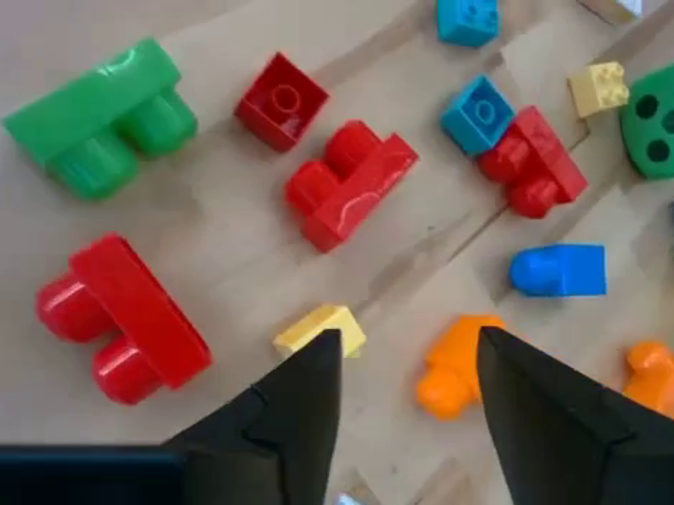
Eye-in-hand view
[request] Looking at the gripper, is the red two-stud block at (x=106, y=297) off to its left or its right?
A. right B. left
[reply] B. left
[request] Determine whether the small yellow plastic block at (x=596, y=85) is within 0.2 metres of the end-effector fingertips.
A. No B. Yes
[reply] A. No
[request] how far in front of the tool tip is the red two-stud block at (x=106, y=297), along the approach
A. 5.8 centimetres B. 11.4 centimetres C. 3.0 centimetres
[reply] A. 5.8 centimetres
